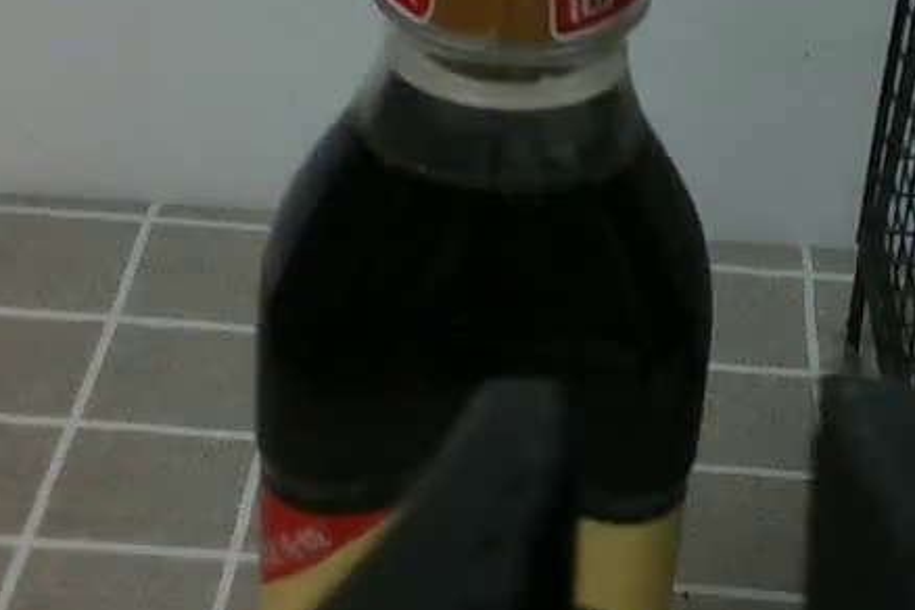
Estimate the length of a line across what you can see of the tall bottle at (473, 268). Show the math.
Real size ~ 5.8 cm
Edge pixels: (268, 246), (709, 294)
Apparent size = sqrt((709 - 268)**2 + (294 - 246)**2) = 444 px
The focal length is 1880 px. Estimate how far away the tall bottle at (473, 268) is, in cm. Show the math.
Depth = focal length * real size / apparent size = 1880 * 5.8 / 444 = 24.6 cm
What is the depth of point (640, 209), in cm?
24.1
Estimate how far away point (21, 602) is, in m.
0.43
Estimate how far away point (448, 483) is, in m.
0.10
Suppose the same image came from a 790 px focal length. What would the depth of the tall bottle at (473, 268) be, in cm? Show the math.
Depth = focal length * real size / apparent size = 790 * 5.8 / 444 = 10.3 cm
